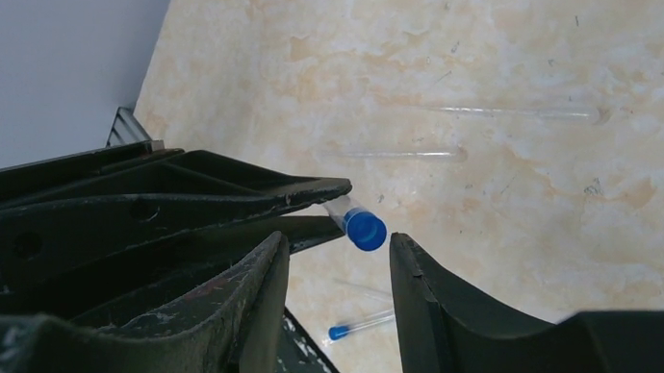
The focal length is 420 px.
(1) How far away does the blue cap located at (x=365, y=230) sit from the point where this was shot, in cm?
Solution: 14.7 centimeters
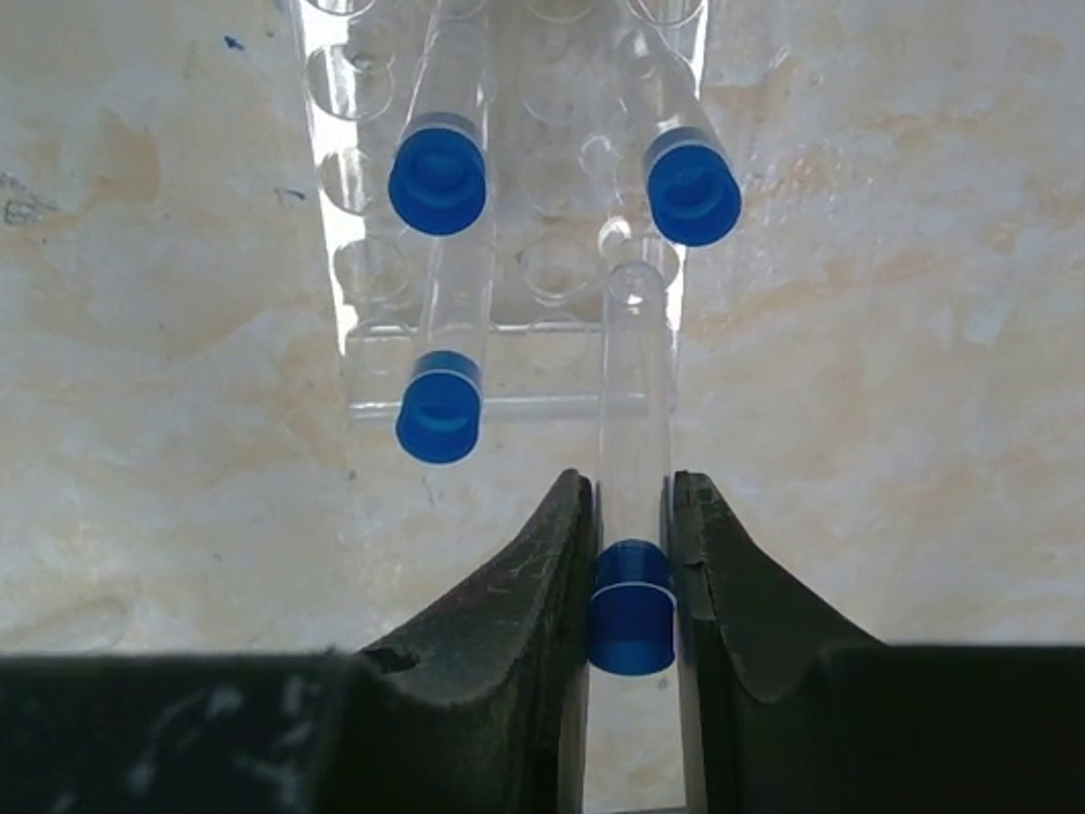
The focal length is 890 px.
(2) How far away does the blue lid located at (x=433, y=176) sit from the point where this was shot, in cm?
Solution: 11.8 centimeters
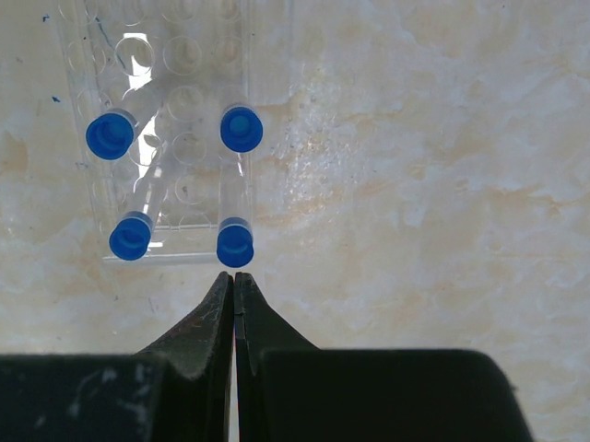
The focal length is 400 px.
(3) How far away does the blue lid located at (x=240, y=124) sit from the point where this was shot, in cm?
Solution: 12.1 centimeters
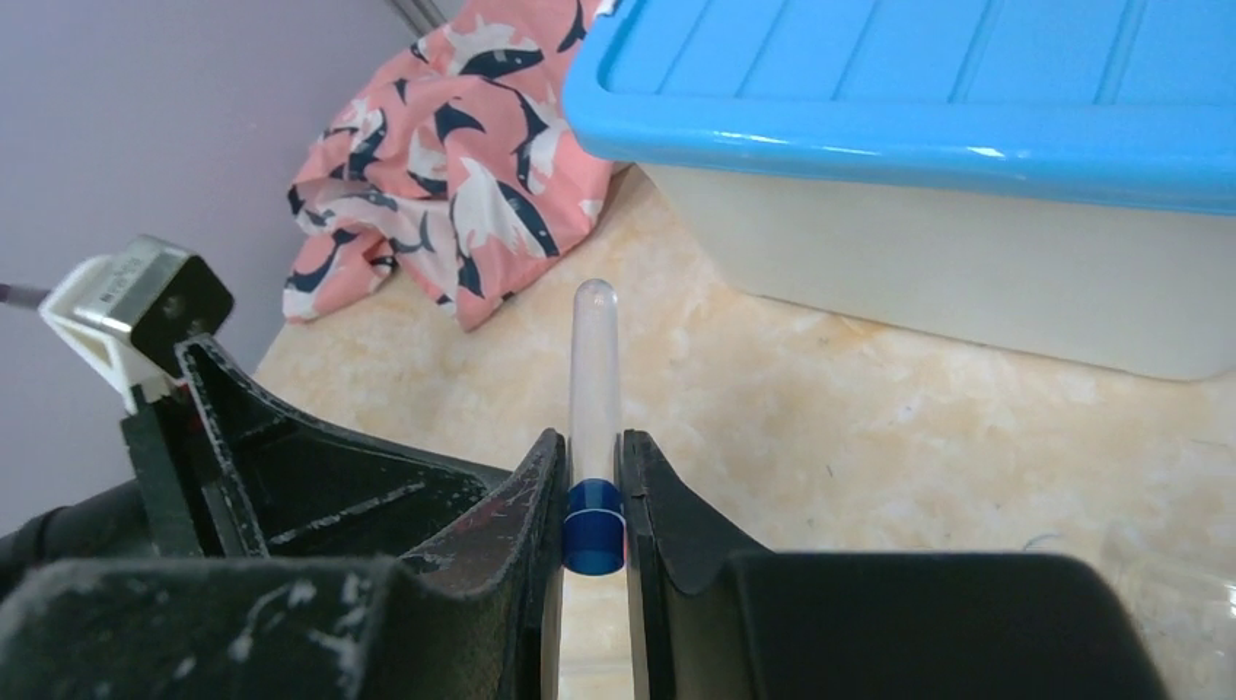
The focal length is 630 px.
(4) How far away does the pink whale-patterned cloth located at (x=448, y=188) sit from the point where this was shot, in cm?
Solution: 52.0 centimeters
